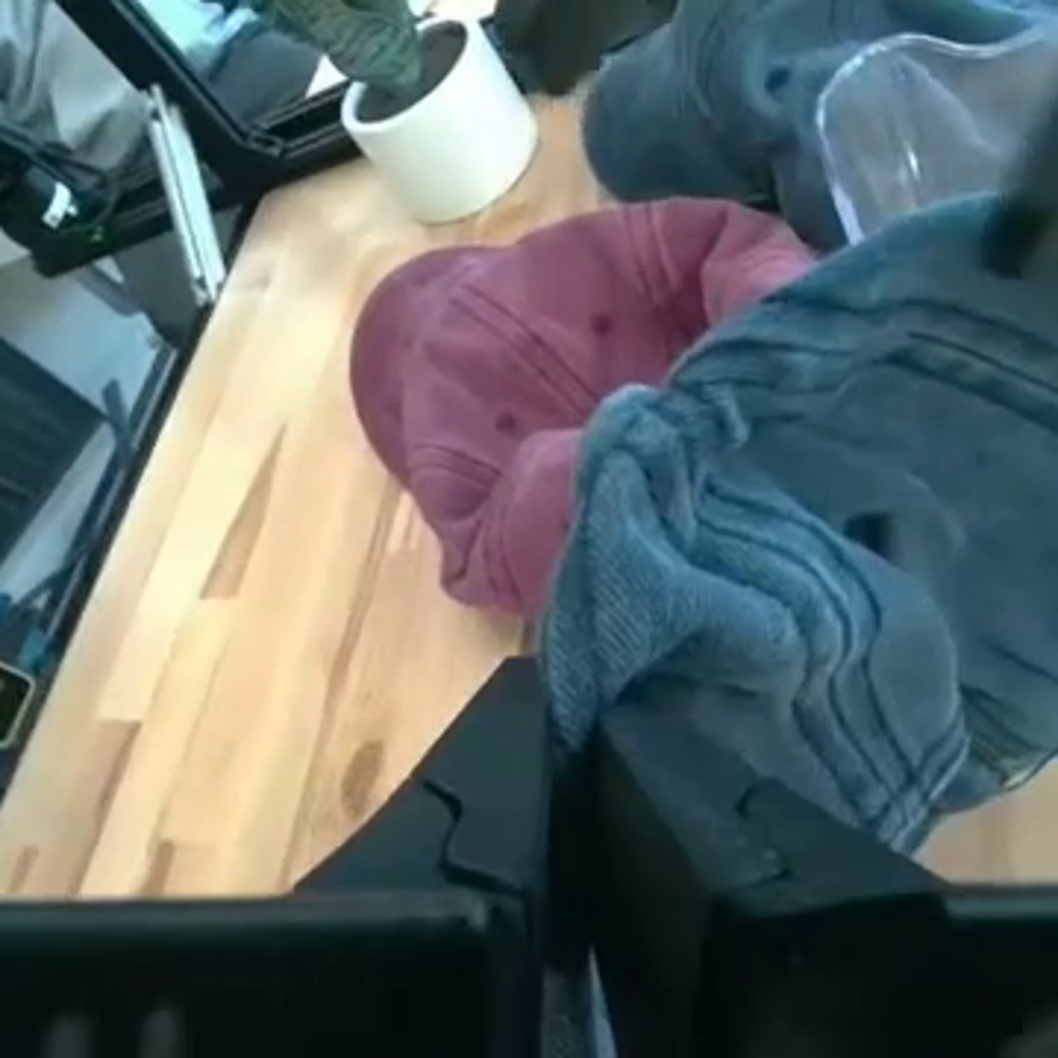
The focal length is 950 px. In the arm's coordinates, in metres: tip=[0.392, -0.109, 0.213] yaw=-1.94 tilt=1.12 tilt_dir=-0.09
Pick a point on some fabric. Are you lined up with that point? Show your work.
Fabric: pixel (506, 333)
Going straight down, the gripper lands at: (912, 1043)
Error right in the picture ≈ -0.084 m
Error up in the picture ≈ 0.280 m
Picture right, in the arm's axes = (cos(yaw), sin(yaw)) = (cos(-1.94), sin(-1.94)) = (-0.361, -0.933)
Picture up, in the arm's axes = (-sin(yaw), cos(yaw)) = (0.933, -0.361)
Move = error right × picture right + error up × picture up = -0.084 × (-0.361, -0.933) + 0.280 × (0.933, -0.361) = (0.292, -0.023) m
Goal = tip + move = (0.392, -0.109) + (0.292, -0.023) = (0.684, -0.132) m
Distance to move = √(0.292² + (-0.023)²) = 0.293 m
Lined up (within 0.02 m)? 0.293 ≥ 0.02, so no
